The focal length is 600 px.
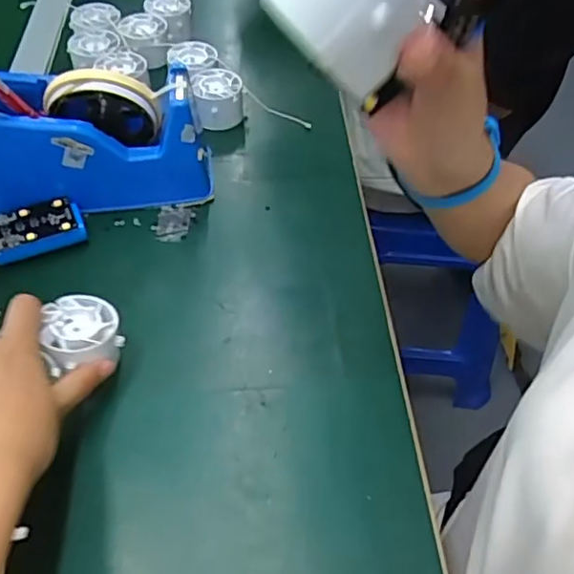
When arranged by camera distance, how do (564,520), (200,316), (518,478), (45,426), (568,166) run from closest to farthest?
(564,520), (518,478), (45,426), (200,316), (568,166)

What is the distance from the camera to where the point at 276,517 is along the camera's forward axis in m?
0.36

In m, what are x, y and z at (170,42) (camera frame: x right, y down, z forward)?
(-0.121, -0.254, 0.615)

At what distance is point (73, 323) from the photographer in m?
0.39

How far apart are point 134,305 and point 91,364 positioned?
0.08 meters

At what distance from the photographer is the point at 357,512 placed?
1.174 ft

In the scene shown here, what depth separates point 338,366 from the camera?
1.374ft

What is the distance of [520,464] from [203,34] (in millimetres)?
598

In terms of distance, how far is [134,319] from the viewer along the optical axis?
43.8 cm

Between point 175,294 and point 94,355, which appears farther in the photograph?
point 175,294

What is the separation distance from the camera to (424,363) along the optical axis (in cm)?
112.3

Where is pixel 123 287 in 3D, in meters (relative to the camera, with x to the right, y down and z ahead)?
(-0.122, -0.001, 0.455)

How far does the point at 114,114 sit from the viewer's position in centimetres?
47.3

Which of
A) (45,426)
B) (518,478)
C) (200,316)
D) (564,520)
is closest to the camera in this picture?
(564,520)

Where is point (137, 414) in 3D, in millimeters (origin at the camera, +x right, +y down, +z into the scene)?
(-95, 80, 391)

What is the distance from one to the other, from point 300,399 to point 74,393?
0.14 m

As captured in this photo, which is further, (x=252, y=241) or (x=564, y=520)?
(x=252, y=241)

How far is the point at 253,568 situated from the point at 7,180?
13.13 inches

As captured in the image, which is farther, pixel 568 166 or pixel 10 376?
pixel 568 166

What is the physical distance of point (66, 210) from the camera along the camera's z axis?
474 mm

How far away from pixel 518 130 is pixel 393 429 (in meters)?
0.53

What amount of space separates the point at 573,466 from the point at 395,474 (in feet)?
0.48

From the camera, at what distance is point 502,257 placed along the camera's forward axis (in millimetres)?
405
